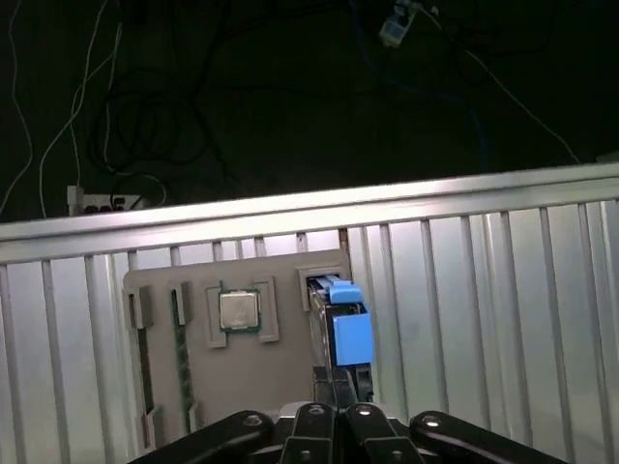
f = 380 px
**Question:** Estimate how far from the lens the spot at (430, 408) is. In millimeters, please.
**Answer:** Approx. 364 mm.

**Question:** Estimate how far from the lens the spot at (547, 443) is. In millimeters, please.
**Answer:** Approx. 368 mm.

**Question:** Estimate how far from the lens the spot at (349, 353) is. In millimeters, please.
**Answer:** Approx. 204 mm.

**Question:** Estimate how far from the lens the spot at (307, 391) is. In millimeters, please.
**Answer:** Approx. 352 mm.

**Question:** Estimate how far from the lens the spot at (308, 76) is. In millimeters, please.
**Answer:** Approx. 1181 mm.

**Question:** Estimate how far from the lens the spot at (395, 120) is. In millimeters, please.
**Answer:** Approx. 1195 mm.

